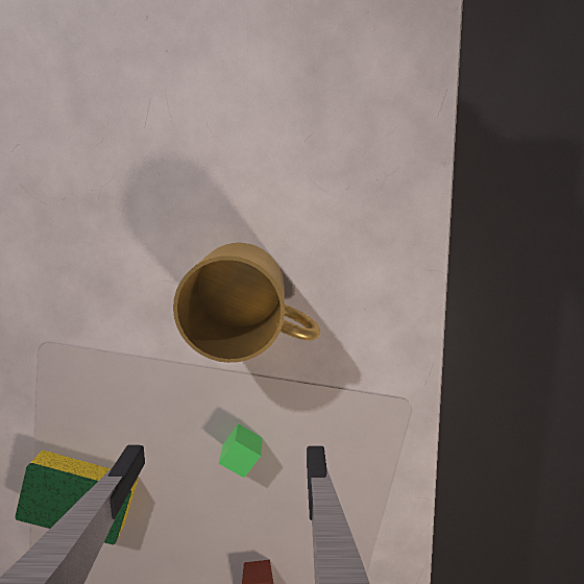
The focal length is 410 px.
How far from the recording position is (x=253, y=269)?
0.378 meters

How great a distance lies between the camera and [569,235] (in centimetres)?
110.0

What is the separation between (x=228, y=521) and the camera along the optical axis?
1.463 feet

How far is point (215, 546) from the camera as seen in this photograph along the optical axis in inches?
17.84

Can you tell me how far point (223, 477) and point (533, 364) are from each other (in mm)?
1081

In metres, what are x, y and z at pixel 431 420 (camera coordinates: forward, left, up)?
(0.424, -0.145, -0.134)

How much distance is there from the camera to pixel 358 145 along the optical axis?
0.359 m

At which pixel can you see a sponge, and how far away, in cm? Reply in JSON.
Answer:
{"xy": [62, 490], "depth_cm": 40.1}

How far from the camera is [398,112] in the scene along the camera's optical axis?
353 millimetres

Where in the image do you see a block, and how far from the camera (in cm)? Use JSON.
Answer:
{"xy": [241, 451], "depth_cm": 39.2}

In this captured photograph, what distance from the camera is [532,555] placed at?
1.349 m

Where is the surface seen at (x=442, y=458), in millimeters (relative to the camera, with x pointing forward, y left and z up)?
(1254, -462, -510)

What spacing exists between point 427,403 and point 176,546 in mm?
316

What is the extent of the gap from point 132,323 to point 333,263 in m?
0.200

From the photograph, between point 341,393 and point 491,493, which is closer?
point 341,393

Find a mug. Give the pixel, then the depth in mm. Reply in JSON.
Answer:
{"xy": [236, 305], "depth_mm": 386}

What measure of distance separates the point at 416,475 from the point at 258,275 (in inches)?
10.84

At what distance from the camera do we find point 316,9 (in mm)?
333

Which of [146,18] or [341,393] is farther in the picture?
[341,393]

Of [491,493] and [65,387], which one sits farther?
[491,493]
